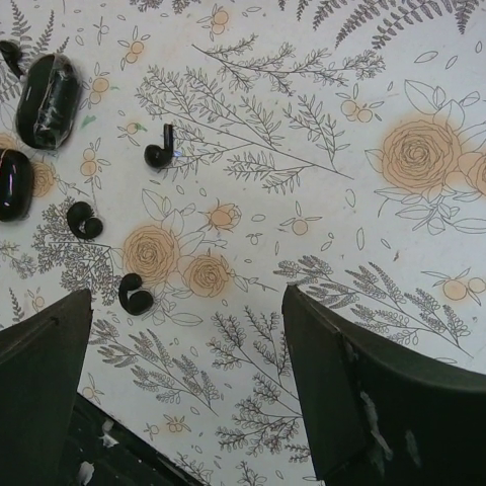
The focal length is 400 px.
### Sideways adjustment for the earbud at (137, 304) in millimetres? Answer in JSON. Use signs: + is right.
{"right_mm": -33}

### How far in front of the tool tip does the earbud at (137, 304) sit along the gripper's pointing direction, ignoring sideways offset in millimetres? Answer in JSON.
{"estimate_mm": 54}

